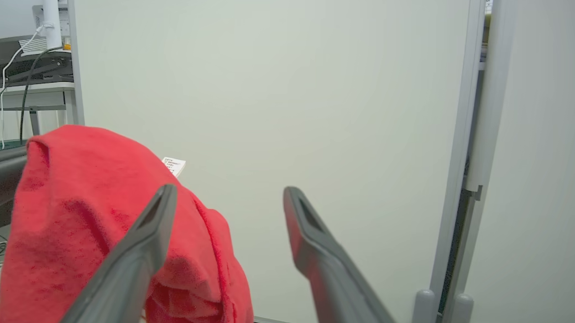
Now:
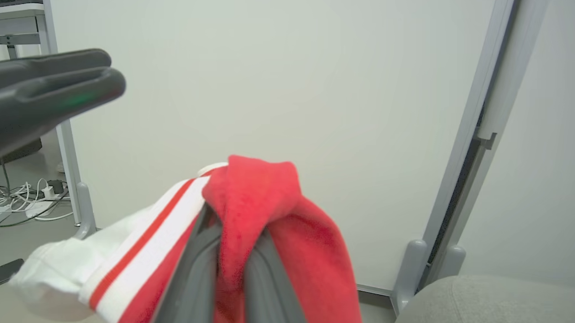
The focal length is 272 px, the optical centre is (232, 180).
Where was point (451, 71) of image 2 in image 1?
[432, 134]
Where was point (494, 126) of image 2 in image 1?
[479, 179]
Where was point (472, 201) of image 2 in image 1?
[471, 249]
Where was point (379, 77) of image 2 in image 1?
[370, 141]
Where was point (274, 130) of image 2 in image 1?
[279, 188]
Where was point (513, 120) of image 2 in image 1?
[496, 173]
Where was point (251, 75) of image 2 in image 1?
[256, 141]
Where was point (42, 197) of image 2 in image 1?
hidden
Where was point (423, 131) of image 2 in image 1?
[415, 186]
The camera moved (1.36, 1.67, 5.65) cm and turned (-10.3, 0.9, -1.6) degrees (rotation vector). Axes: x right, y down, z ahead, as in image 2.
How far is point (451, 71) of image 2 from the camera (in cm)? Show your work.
Match in image 1: (432, 134)
Lens distortion: too large to triangulate
Depth by eye: about 48.6 cm
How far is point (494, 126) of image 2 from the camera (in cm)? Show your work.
Match in image 1: (479, 179)
Lens distortion: too large to triangulate
Depth by eye: about 49.8 cm
